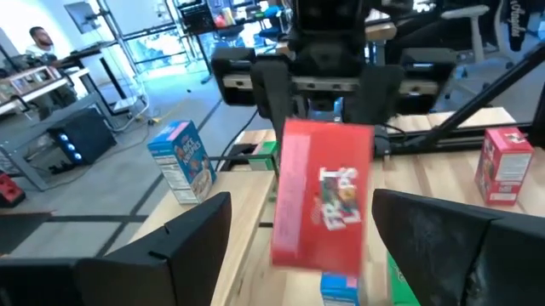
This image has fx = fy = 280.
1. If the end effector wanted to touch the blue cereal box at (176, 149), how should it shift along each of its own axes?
166 millimeters left, 82 millimeters down, 315 millimeters forward
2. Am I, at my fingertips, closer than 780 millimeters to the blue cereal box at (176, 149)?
yes
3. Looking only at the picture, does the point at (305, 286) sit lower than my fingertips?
yes
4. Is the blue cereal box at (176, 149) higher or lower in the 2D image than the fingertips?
higher
